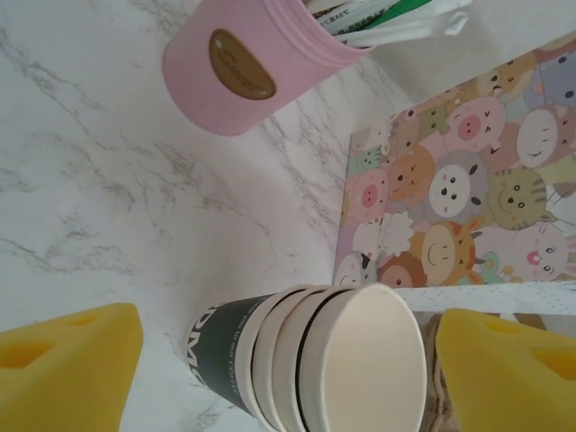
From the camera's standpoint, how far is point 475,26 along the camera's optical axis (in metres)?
0.485

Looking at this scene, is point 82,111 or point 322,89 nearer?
point 82,111

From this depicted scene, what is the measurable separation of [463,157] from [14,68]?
0.356 metres

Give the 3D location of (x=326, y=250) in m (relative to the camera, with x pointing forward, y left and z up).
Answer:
(0.397, -0.044, -0.041)

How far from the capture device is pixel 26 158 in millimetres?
229

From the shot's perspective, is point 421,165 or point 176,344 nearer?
point 176,344

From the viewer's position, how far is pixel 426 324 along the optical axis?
434 mm

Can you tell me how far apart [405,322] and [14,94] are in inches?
11.31

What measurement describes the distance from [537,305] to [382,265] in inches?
5.37

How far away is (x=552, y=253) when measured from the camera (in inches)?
9.56

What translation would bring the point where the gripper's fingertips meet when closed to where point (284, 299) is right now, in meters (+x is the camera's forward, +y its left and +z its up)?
(0.097, 0.002, -0.017)

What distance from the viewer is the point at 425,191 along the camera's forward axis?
339mm

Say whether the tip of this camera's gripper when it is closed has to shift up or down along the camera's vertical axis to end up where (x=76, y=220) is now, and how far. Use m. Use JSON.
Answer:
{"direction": "up", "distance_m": 0.025}

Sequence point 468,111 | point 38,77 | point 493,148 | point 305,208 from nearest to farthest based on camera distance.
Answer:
point 38,77, point 493,148, point 468,111, point 305,208

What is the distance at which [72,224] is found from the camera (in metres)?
0.239

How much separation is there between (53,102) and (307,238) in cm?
25.3

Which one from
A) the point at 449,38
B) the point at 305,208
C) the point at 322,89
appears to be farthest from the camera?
the point at 449,38

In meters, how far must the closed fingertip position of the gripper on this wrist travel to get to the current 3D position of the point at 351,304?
0.080

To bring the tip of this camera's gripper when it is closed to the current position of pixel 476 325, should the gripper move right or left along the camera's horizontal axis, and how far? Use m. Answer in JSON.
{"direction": "right", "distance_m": 0.042}

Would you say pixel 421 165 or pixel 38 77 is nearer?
pixel 38 77

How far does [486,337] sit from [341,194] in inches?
14.28

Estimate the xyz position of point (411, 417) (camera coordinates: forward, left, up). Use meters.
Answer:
(0.188, -0.067, -0.109)

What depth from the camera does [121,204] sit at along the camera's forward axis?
0.263 m

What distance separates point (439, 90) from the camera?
0.595 metres

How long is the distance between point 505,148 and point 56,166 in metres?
0.344

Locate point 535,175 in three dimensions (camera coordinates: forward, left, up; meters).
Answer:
(0.264, -0.189, 0.029)

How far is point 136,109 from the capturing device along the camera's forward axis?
11.15 inches
